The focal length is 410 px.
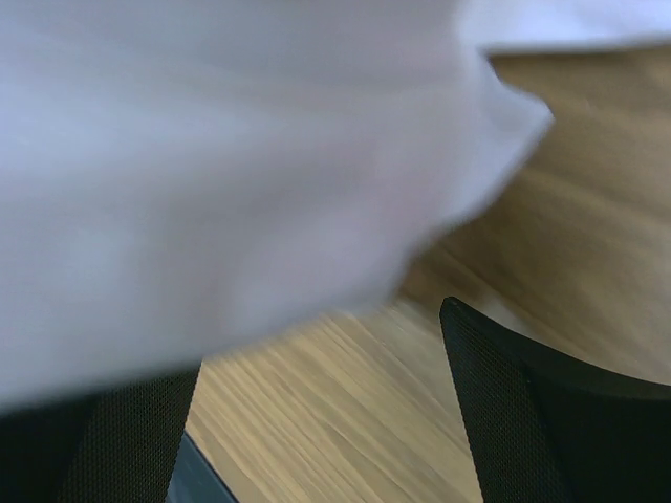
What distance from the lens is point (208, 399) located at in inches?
11.57

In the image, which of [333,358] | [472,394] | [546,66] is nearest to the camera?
[472,394]

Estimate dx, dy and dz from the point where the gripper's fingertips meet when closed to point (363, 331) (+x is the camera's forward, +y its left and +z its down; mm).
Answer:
(60, -19, 20)

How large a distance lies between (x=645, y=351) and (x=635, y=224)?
0.044m

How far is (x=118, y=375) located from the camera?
0.297ft

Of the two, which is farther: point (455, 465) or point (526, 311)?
point (455, 465)

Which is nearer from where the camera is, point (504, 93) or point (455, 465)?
point (504, 93)

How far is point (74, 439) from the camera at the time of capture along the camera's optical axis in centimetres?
7.5

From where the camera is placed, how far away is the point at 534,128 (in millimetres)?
155

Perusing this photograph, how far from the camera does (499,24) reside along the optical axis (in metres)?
0.157

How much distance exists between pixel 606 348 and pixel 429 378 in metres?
0.074

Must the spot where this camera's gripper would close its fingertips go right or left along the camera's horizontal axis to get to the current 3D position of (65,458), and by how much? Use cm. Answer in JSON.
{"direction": "left", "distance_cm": 4.3}

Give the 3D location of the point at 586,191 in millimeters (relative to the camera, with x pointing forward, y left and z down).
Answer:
(146, -89, -22)

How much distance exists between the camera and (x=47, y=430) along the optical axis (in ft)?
0.225

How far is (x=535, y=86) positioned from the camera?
153mm

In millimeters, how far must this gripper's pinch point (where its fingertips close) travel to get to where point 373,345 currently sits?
68

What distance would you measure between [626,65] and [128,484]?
0.191m

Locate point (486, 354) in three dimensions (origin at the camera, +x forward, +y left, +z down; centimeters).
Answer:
(10.3, -3.7, 2.5)

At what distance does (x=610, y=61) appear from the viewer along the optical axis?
139mm

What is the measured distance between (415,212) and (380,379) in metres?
0.086

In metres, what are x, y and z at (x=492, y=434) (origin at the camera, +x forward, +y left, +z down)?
(0.101, -0.038, 0.045)

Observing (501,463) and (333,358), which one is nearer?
(501,463)

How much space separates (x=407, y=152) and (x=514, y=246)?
0.059m

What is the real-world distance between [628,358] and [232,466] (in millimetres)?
251

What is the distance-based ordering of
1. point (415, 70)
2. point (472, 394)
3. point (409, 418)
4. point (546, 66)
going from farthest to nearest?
point (409, 418) > point (415, 70) > point (546, 66) > point (472, 394)

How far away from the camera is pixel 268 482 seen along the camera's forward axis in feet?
0.864

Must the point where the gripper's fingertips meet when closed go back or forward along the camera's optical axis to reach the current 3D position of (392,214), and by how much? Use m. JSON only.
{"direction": "forward", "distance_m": 0.033}
